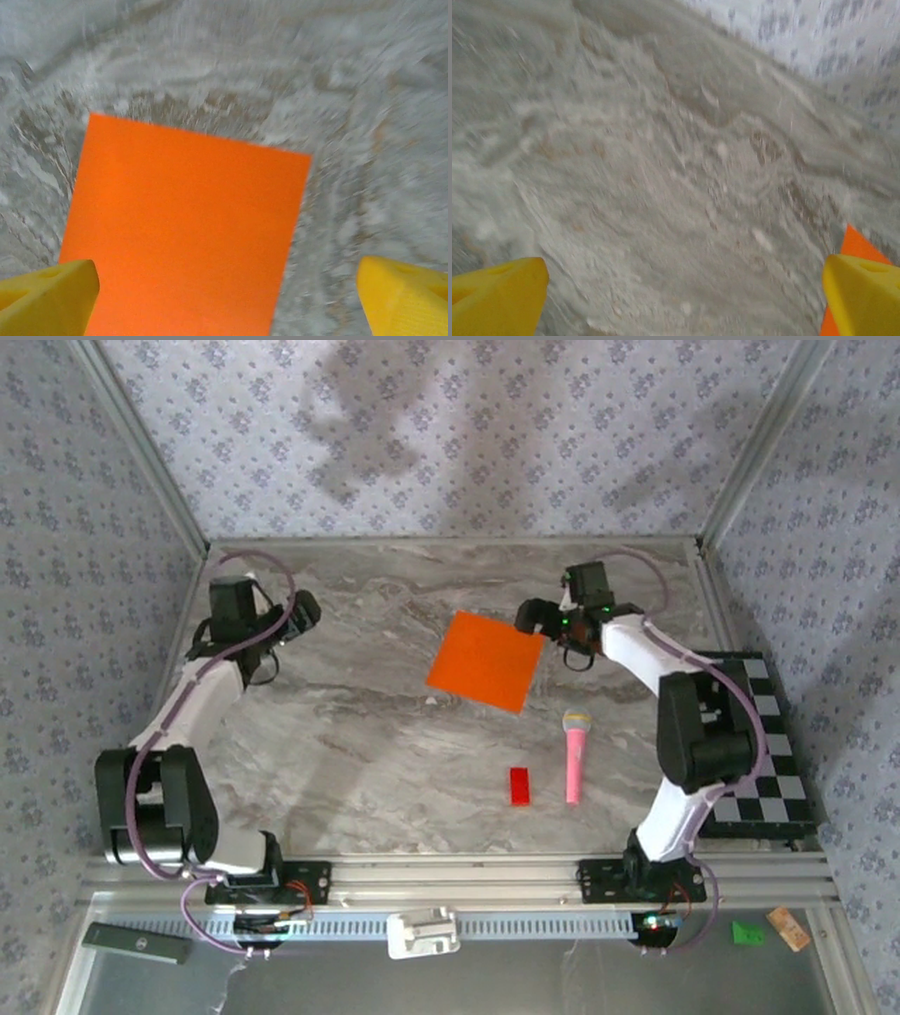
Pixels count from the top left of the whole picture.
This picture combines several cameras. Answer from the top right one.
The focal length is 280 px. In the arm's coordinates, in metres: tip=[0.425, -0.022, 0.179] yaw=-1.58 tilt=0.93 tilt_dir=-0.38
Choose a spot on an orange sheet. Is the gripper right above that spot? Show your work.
Orange sheet: at (856, 244)
Going straight down, the gripper lands at: (600, 278)
Offset right in the image ≈ 0.332 m
Offset up in the image ≈ 0.043 m
Image right, in the arm's axes = (cos(yaw), sin(yaw)) = (cos(-1.58), sin(-1.58)) = (-0.009, -1.000)
Image up, in the arm's axes = (-sin(yaw), cos(yaw)) = (1.000, -0.009)
Move = offset right × image right + offset up × image up = 0.332 × (-0.009, -1.000) + 0.043 × (1.000, -0.009) = (0.040, -0.332) m
New position = tip + move = (0.425, -0.022) + (0.040, -0.332) = (0.465, -0.354) m
Length of the move = √(0.040² + (-0.332)²) = 0.334 m
Lined up (within 0.02 m)? 0.334 ≥ 0.02, so no
